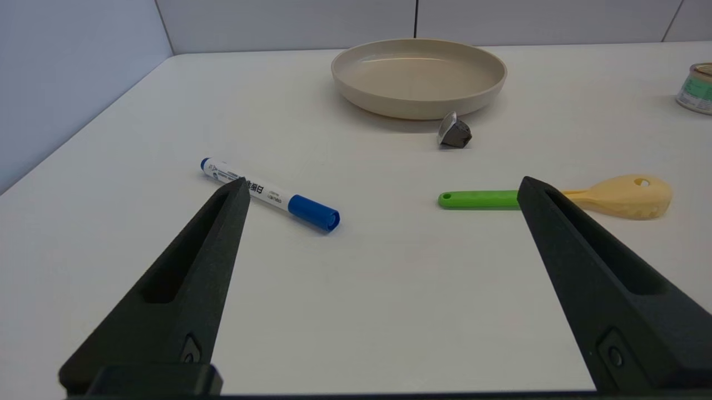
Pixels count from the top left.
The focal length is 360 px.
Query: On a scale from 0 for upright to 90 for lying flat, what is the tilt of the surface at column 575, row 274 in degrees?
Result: 2
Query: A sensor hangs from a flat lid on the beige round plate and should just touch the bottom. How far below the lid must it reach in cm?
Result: 3
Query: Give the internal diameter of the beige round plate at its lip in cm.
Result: 20
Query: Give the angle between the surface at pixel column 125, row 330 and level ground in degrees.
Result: 7
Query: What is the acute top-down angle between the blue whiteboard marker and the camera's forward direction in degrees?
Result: 55
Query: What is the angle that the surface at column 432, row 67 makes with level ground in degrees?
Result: 9
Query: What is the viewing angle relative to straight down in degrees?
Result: 51
